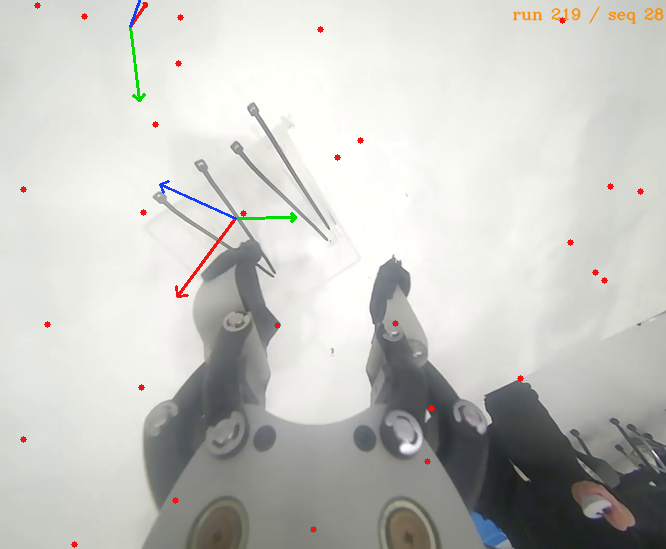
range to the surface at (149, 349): 21.2 cm.
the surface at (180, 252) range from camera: 18.1 cm.
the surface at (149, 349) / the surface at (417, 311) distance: 26.7 cm.
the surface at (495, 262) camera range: 24.6 cm.
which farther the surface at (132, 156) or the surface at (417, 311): The surface at (417, 311).
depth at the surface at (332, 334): 24.4 cm.
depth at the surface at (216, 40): 13.2 cm.
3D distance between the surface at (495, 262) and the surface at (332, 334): 18.9 cm.
